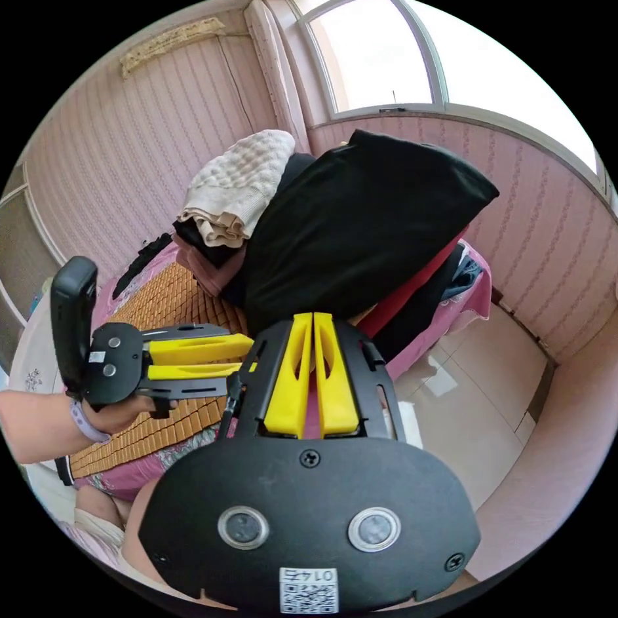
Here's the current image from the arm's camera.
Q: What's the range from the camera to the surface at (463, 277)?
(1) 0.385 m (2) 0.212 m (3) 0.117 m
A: (2) 0.212 m
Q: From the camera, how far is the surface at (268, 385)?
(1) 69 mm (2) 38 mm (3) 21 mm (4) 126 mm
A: (1) 69 mm
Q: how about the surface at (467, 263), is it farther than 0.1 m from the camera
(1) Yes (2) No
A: (1) Yes
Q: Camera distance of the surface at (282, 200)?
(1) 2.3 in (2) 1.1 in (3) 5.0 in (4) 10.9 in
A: (4) 10.9 in
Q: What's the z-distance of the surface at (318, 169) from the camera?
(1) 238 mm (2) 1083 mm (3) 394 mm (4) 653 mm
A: (1) 238 mm
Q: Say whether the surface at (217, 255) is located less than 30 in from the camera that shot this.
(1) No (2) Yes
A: (2) Yes
